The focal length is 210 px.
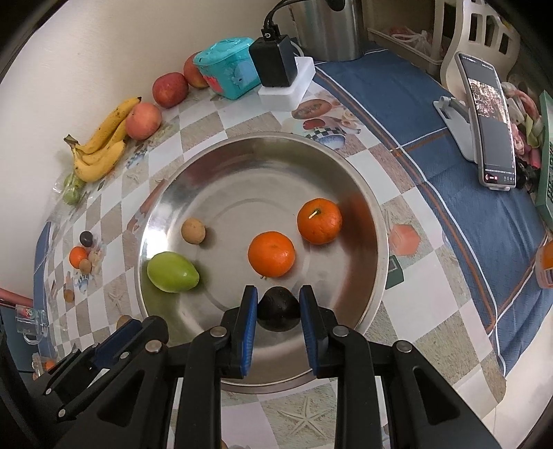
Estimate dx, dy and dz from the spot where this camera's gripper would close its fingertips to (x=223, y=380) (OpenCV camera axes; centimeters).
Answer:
(-4.2, 7.5, 0.6)

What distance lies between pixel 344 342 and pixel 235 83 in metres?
0.331

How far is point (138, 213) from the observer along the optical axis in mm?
254

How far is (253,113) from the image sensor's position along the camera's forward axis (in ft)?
0.840

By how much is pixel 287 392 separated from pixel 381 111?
32.5 centimetres

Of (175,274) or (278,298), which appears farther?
(175,274)

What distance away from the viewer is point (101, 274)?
0.247 metres

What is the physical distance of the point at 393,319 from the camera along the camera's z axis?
148mm

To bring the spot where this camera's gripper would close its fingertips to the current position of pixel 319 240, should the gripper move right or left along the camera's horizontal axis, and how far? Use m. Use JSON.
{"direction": "right", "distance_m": 0.034}

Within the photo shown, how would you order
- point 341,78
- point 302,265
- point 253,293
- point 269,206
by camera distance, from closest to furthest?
1. point 253,293
2. point 302,265
3. point 269,206
4. point 341,78

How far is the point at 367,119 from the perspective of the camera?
0.210 meters

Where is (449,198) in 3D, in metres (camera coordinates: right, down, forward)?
(0.178, -0.040, 0.161)

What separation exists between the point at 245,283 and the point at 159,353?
12.9 centimetres

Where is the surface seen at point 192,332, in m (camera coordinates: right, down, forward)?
(-0.081, 0.092, 0.181)

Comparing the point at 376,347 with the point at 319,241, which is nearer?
the point at 376,347

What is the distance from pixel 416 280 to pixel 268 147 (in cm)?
18.8

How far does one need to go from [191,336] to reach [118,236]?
19.9cm

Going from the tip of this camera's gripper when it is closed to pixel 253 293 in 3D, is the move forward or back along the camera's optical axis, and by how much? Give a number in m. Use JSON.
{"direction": "back", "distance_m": 0.019}

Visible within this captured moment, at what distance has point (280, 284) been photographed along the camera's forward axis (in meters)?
0.181

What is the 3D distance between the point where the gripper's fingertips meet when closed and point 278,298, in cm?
1.0

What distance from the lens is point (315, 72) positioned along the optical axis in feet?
0.853

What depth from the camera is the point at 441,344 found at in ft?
0.416

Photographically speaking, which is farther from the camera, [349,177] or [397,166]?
[397,166]

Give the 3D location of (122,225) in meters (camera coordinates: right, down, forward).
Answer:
(-0.231, -0.019, 0.259)

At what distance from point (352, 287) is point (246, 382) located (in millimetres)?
112

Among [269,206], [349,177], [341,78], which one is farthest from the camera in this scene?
[341,78]

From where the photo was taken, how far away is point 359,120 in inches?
8.34
